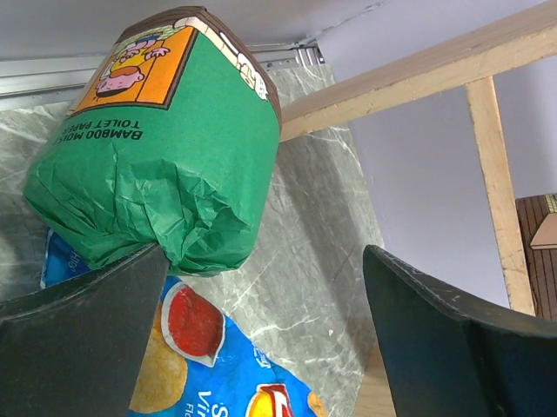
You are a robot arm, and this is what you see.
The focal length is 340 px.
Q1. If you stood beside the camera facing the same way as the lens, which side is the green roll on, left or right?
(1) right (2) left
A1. (2) left

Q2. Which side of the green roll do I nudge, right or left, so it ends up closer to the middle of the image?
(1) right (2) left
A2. (2) left

